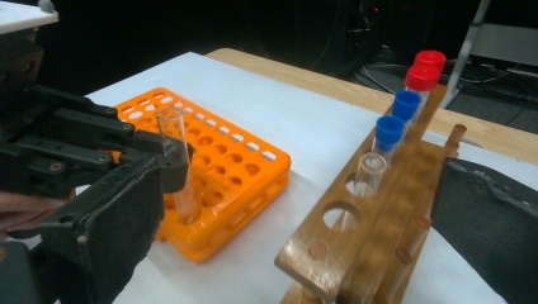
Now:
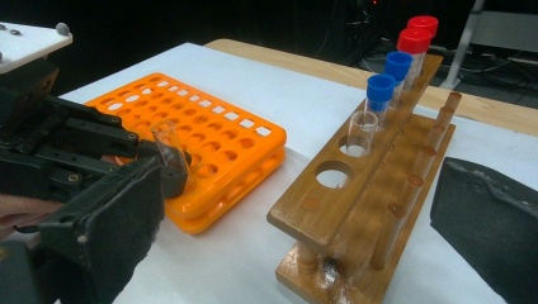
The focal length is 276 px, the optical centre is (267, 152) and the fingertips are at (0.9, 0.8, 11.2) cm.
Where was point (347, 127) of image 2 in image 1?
[355, 166]
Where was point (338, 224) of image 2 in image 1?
[346, 271]
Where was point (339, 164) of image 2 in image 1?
[346, 204]
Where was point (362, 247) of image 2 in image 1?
[365, 282]
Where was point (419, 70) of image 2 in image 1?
[425, 102]
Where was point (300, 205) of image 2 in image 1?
[308, 251]
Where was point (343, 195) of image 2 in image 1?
[351, 241]
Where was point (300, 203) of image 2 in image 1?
[308, 248]
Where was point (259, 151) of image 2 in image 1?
[264, 178]
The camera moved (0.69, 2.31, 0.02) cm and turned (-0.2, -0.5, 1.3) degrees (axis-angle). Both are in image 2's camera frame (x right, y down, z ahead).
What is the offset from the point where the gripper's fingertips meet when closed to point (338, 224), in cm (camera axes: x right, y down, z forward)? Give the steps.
Match in image 1: (346, 271)
Lens distortion: small
With the camera's turn undone = (346, 271) rotated by (0.2, 0.5, -1.3) degrees = (351, 268)
Disparity in y = 268 - 224 = 44 px
Pixels from centre = 268 - 152 = 116 px
Depth = (focal length · move down - pixels from centre · move ahead) / disparity = (276 · 2.31 - 116 · 0.02) / 44 = (637.56 - 2.32) / 44 = 635.24 / 44 = 14.4 cm
Right of the camera = (x - centre x) · depth / focal length = (338 - 267) · 14.4 / 276 = 3.7 cm
Down from the camera = (y - centre y) · depth / focal length = (224 - 152) · 14.4 / 276 = 3.8 cm
From the fingertips = (right, down, depth) - fingertips = (3.7, 3.8, 14.4) - (0.9, 0.8, 11.2) = (2.8, 3.0, 3.2) cm
Between the fingers? no
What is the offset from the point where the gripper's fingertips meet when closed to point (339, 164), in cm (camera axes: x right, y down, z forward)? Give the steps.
Match in image 1: (346, 204)
Lens distortion: small
With the camera's turn undone = (346, 204) rotated by (0.2, 0.5, -1.3) degrees = (350, 201)
Disparity in y = 201 - 164 = 37 px
Pixels from centre = 201 - 152 = 49 px
Depth = (focal length · move down - pixels from centre · move ahead) / disparity = (276 · 2.31 - 49 · 0.02) / 37 = (637.56 - 0.98) / 37 = 636.58 / 37 = 17.2 cm
Right of the camera = (x - centre x) · depth / focal length = (339 - 267) · 17.2 / 276 = 4.5 cm
Down from the camera = (y - centre y) · depth / focal length = (164 - 152) · 17.2 / 276 = 0.7 cm
From the fingertips = (right, down, depth) - fingertips = (4.5, 0.7, 17.2) - (0.9, 0.8, 11.2) = (3.6, -0.1, 6.0) cm
Between the fingers? no
